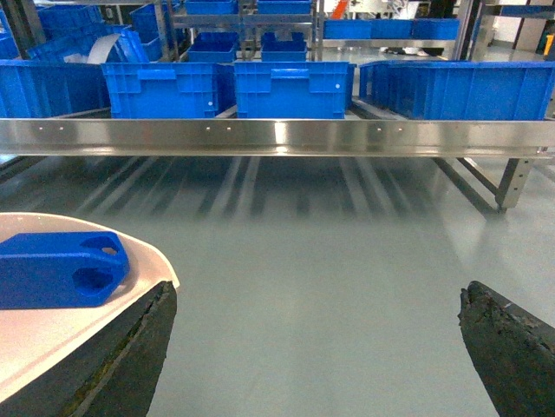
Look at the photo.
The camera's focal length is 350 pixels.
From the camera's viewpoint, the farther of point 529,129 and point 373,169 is point 373,169.
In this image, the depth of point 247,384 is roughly 68.4 cm.
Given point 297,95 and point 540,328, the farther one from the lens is point 297,95.
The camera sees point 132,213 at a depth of 124.8 cm.
